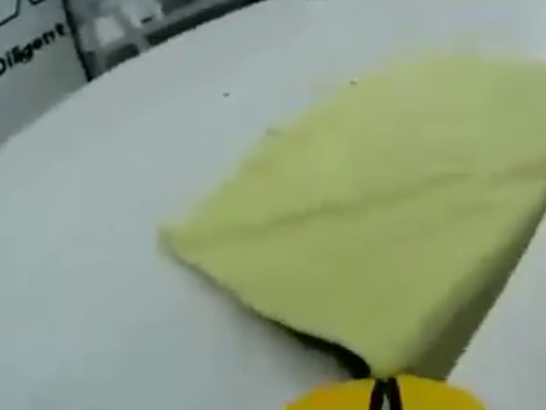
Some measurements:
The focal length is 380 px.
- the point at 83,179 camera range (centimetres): 39.9
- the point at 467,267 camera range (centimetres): 16.2
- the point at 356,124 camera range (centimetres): 30.6
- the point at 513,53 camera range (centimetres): 37.4
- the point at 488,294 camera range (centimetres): 15.6
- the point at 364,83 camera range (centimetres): 36.7
